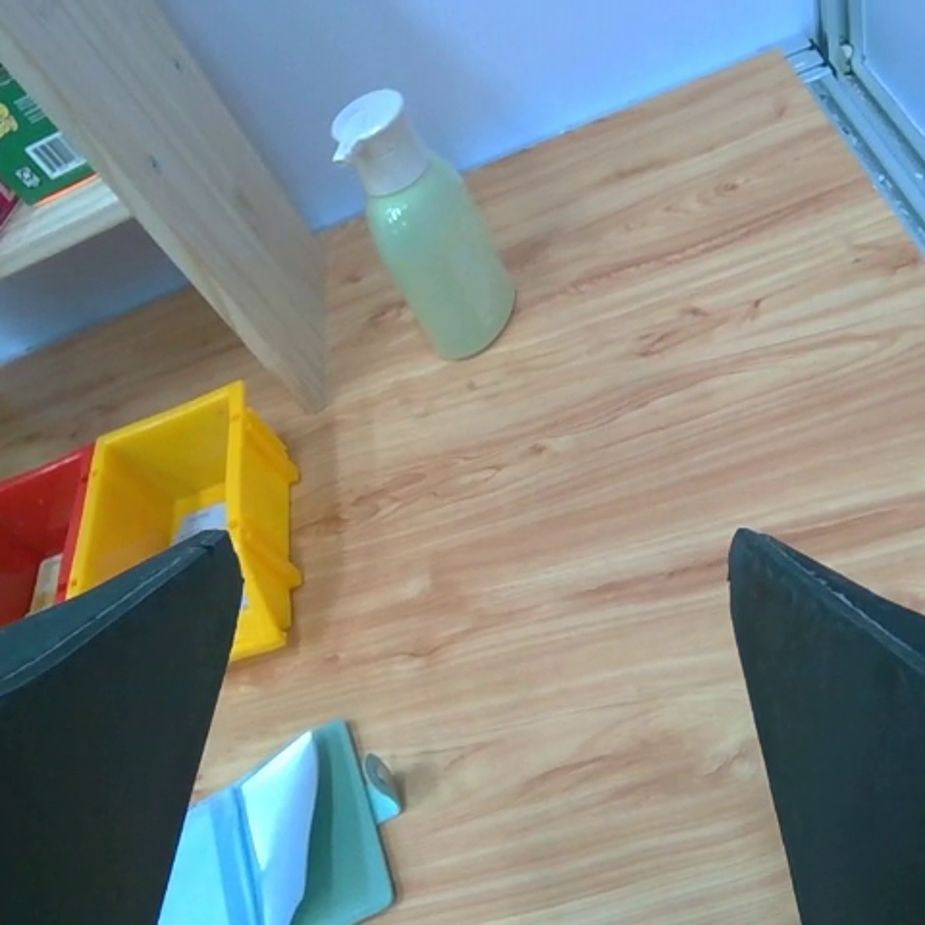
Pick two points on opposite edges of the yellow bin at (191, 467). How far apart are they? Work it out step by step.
True size ≈ 13.8 cm
Opposite edges: (88, 491), (288, 530)
Size in pixels = √((288 − 88)² + (530 − 491)²) = 204 px
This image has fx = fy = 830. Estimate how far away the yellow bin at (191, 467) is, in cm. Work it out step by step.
Depth = focal length × true size / size in pixels = 830 × 13.8 / 204 = 56.1 cm
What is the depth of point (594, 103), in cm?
74.3
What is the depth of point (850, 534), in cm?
42.7
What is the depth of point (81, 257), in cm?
79.6
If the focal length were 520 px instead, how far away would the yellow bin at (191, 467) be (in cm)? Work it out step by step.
Depth = focal length × true size / size in pixels = 520 × 13.8 / 204 = 35.2 cm
